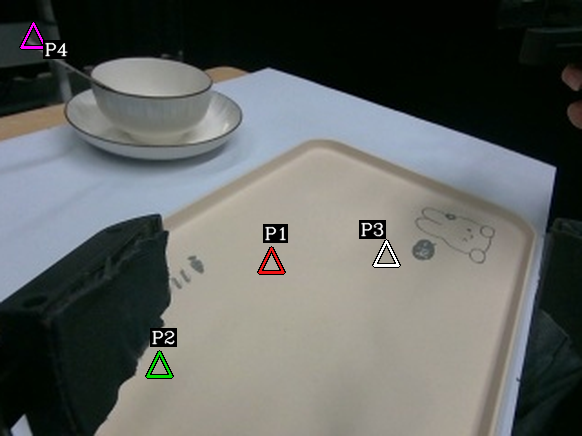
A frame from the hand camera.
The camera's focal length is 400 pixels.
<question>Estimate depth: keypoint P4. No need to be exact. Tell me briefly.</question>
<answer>63 inches, roughly.</answer>
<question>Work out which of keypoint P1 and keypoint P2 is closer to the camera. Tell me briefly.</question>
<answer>Keypoint P2, by the look of it.</answer>
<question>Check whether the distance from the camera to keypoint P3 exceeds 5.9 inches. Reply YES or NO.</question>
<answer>YES</answer>
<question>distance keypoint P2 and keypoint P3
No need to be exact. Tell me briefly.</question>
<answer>About 8 inches.</answer>
